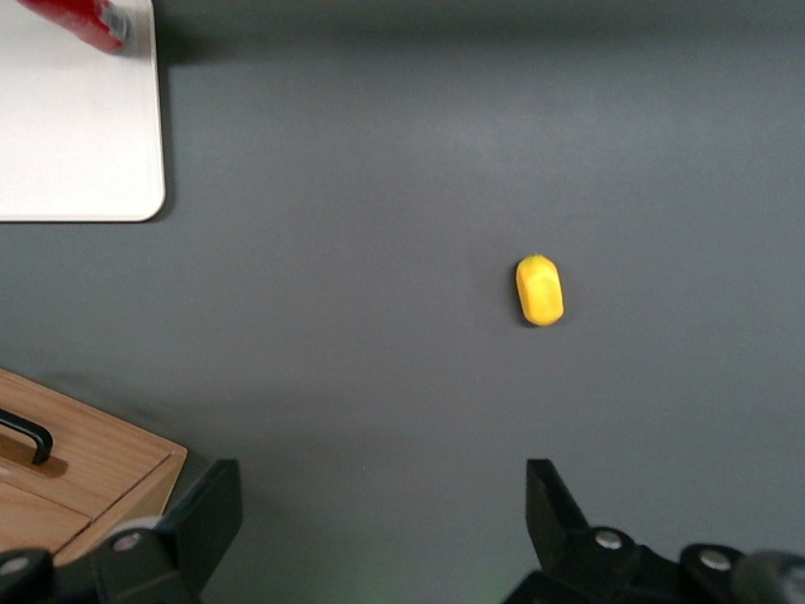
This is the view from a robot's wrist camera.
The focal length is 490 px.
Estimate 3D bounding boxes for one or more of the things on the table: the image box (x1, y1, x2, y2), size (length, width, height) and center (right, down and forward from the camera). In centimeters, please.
1. yellow block: [516, 255, 564, 326], [7.9, 4.5, 5.0], [15.5, -1.3, 56.0] cm

